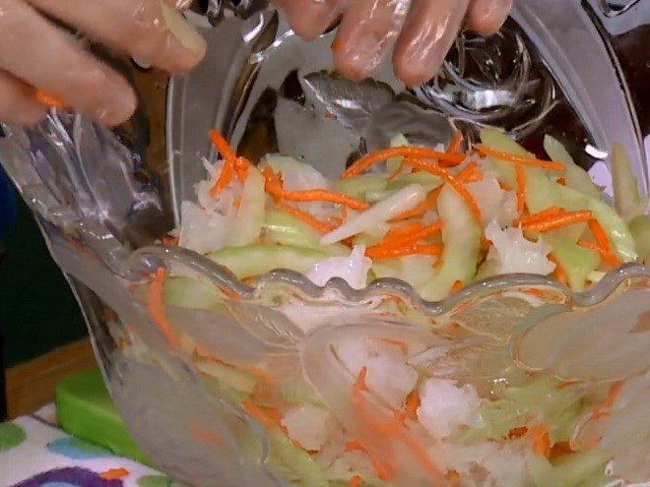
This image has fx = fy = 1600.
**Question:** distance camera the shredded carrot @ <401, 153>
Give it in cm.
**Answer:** 68.1 centimeters

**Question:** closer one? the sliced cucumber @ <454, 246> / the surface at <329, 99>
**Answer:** The sliced cucumber @ <454, 246>

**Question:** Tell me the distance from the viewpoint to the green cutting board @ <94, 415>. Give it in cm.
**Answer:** 63.6 centimeters

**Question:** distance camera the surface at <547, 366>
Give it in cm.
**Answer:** 53.1 centimeters

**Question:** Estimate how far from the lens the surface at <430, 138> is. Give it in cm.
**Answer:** 76.2 centimeters

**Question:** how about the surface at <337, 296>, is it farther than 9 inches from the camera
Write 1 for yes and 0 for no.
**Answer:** 1

